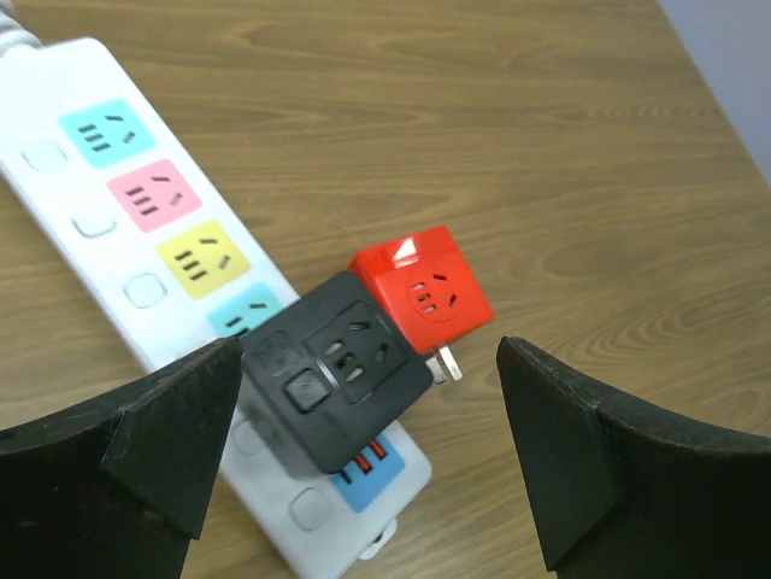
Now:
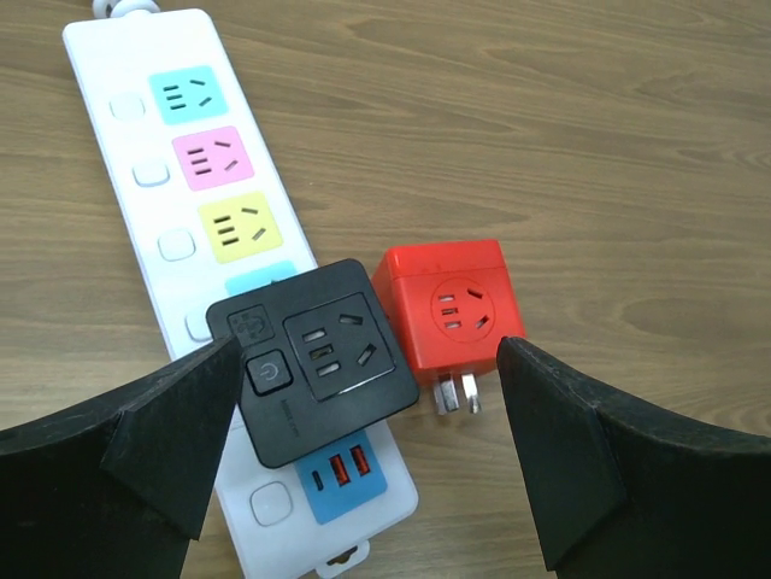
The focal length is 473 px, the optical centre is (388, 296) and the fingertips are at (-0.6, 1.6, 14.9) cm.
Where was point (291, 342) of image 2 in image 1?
[317, 358]
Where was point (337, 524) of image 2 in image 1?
[372, 508]
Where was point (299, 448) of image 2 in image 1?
[349, 451]
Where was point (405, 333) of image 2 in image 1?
[394, 325]
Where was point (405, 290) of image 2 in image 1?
[382, 286]
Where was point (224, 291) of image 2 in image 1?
[208, 325]
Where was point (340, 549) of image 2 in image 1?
[377, 531]
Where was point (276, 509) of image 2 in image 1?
[319, 512]
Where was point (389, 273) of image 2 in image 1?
[363, 274]
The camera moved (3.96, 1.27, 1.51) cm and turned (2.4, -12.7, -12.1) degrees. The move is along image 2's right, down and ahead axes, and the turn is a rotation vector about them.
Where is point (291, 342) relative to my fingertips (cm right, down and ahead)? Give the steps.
Same point in image 1: (317, 358)
Lens distortion: small
Corrected for the turn = (317, 358) rotated by (-2.4, 12.7, 12.1) degrees = (408, 372)
Disparity in x = 408 - 291 = 117 px
Pixels from centre = 408 - 388 = 20 px
Depth = (focal length · move right - pixels from centre · move ahead) / disparity = (473 · 3.96 - 20 · 1.51) / 117 = (1873.08 - 30.2) / 117 = 1842.88 / 117 = 15.8 cm
Right of the camera = (x - centre x) · depth / focal length = (291 - 388) · 15.8 / 473 = -3.2 cm
Down from the camera = (y - centre y) · depth / focal length = (342 - 296) · 15.8 / 473 = 1.5 cm
Offset = (right, down, depth) - fingertips = (-3.2, 1.5, 15.8) - (-0.6, 1.6, 14.9) = (-2.6, -0.1, 0.9) cm
Between the fingers? maybe
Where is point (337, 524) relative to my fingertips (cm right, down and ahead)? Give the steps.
Same point in image 1: (372, 508)
Lens distortion: small
Corrected for the turn = (372, 508) rotated by (-2.4, 12.7, 12.1) degrees = (430, 537)
Disparity in x = 430 - 337 = 93 px
Pixels from centre = 430 - 388 = 42 px
Depth = (focal length · move right - pixels from centre · move ahead) / disparity = (473 · 3.96 - 42 · 1.51) / 93 = (1873.08 - 63.42) / 93 = 1809.66 / 93 = 19.5 cm
Right of the camera = (x - centre x) · depth / focal length = (337 - 388) · 19.5 / 473 = -2.1 cm
Down from the camera = (y - centre y) · depth / focal length = (524 - 296) · 19.5 / 473 = 9.4 cm
Offset = (right, down, depth) - fingertips = (-2.1, 9.4, 19.5) - (-0.6, 1.6, 14.9) = (-1.5, 7.8, 4.6) cm
Between the fingers? no
